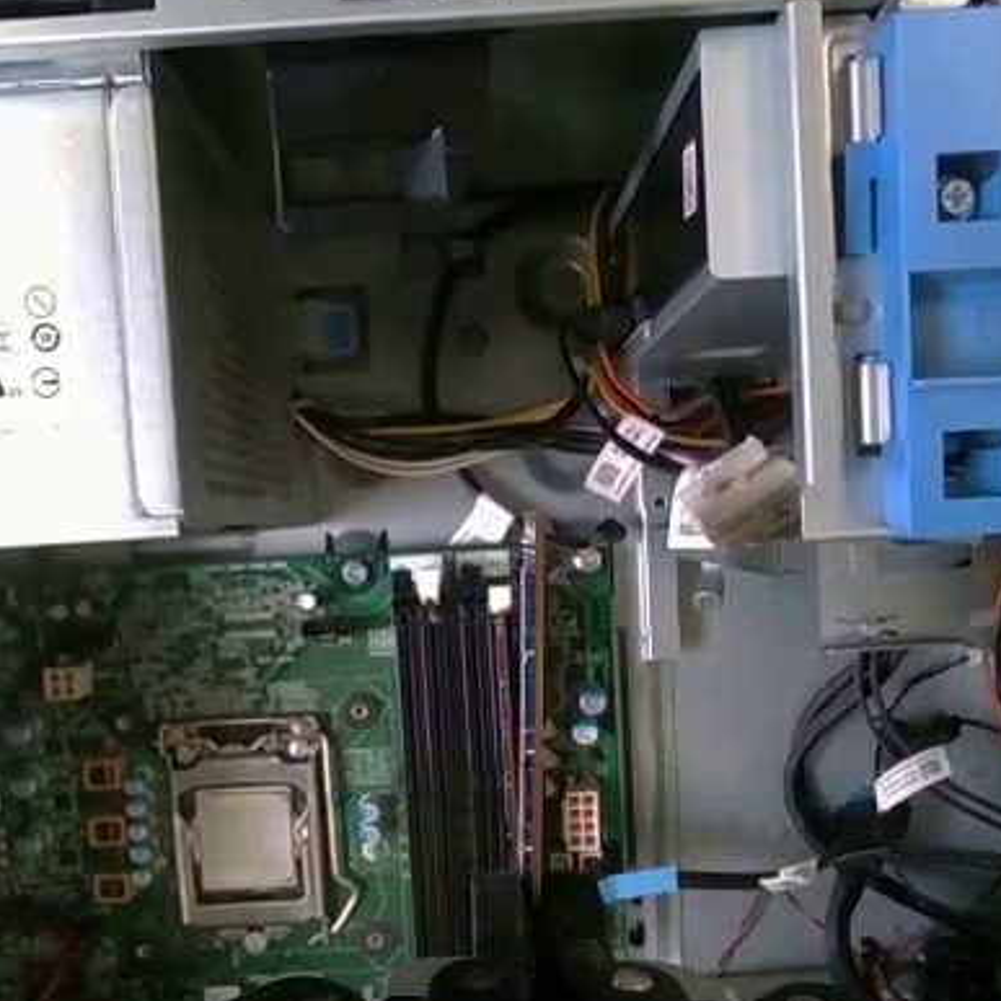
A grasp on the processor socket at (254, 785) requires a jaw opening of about 5.2 centimeters.
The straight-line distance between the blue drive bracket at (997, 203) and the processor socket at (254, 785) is 24.9 centimeters.
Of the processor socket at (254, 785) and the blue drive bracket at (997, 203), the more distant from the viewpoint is the processor socket.
